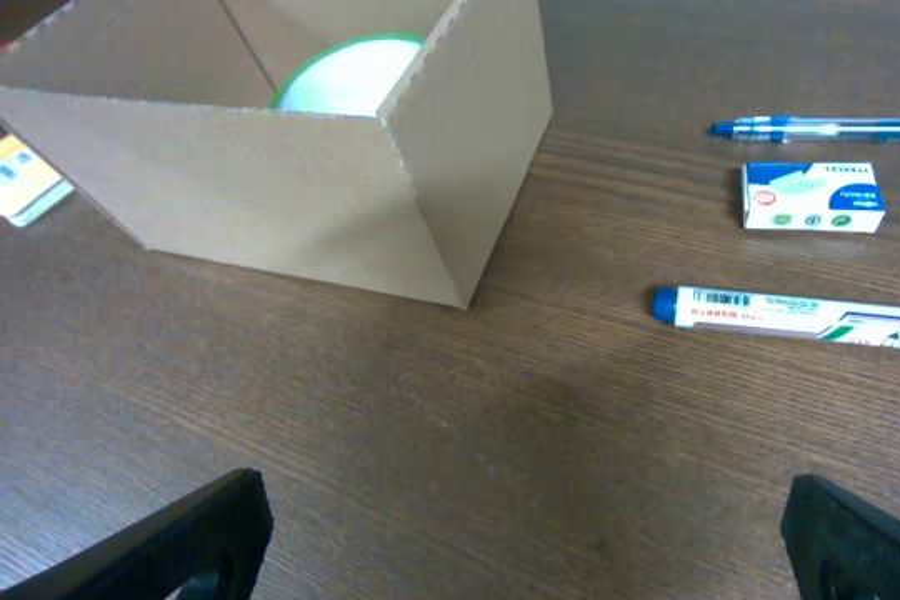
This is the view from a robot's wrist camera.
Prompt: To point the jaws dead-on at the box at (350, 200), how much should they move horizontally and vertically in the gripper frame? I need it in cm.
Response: Move the gripper 6.3 centimetres to the left and 2.3 centimetres up.

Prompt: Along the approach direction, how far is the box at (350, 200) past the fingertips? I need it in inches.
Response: Roughly 4.5 inches.

